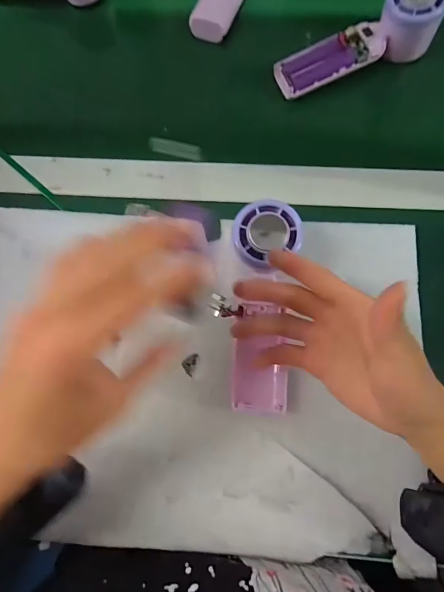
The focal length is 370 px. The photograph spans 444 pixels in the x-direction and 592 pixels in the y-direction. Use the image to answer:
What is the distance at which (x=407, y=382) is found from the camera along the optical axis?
0.726ft

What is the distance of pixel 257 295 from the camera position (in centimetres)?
27.1

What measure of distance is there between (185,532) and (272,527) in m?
0.068

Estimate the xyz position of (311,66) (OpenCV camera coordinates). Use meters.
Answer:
(0.089, -0.231, 0.380)

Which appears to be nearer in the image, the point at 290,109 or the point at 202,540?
the point at 202,540

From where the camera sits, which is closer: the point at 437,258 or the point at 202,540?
the point at 202,540

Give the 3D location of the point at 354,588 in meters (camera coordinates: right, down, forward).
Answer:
(0.087, 0.193, 0.250)

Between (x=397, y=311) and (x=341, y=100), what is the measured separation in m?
0.369

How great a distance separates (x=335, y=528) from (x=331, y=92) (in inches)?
17.88

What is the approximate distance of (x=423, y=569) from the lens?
291 millimetres

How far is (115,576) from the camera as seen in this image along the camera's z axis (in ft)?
0.867

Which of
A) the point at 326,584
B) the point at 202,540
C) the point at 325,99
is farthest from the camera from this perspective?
the point at 325,99

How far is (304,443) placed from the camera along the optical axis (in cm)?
31.5

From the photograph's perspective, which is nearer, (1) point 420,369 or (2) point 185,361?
(1) point 420,369

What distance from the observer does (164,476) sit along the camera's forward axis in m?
0.306

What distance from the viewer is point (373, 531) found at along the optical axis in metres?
0.289

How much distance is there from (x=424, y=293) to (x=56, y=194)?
36.1 centimetres

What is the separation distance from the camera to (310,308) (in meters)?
0.269

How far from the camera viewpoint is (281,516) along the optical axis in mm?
293

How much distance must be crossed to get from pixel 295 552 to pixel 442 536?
0.106m

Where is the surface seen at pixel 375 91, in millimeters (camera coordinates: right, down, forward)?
(184, -246, 459)

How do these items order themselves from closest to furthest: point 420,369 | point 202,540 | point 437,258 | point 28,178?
point 420,369 < point 202,540 < point 437,258 < point 28,178

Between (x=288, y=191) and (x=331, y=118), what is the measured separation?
0.145 metres
